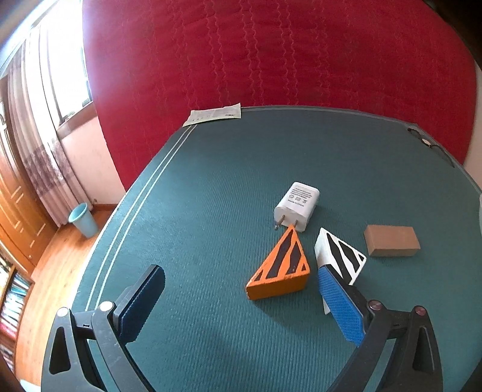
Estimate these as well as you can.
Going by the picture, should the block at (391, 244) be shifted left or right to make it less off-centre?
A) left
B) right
A) left
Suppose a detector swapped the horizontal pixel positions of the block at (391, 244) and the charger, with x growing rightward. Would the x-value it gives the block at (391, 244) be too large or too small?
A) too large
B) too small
B) too small
